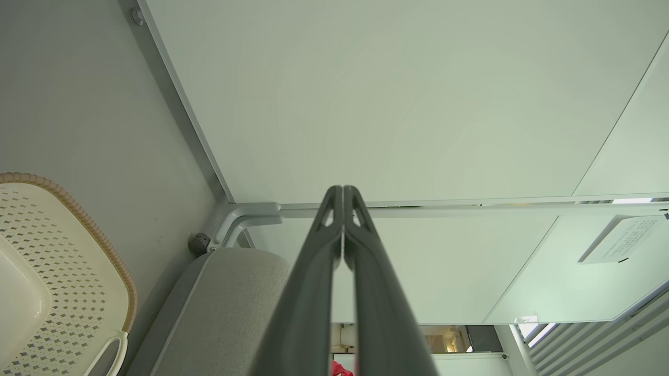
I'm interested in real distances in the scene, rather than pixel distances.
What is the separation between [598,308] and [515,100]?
146.8cm

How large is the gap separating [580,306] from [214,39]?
1967mm

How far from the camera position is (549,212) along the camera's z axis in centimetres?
84.8

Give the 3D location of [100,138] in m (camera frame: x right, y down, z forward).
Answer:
(-0.472, -0.086, 0.500)

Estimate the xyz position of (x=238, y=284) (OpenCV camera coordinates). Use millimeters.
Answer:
(-230, 248, 607)

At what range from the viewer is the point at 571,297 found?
3.979 feet

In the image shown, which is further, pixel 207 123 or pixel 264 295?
pixel 207 123

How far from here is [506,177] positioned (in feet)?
2.525

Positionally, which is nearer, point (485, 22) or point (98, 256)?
point (98, 256)

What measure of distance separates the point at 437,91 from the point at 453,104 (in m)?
0.055

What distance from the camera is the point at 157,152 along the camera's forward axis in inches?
25.54

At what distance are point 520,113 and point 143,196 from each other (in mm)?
947

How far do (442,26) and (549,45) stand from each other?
0.776ft

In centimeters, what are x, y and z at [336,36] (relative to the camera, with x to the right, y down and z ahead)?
(0.5, -31.2, 55.1)

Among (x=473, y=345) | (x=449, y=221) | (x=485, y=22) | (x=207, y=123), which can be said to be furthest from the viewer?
(x=473, y=345)

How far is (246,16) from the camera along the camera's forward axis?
0.533 meters

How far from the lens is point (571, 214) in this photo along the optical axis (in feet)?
2.775

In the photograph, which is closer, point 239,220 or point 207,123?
point 207,123

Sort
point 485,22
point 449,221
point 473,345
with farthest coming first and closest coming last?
point 473,345 → point 449,221 → point 485,22

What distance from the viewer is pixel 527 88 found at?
590 millimetres

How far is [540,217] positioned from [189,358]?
108.2 cm

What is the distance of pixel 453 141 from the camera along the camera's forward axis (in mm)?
699

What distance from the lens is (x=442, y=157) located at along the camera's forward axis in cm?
73.6
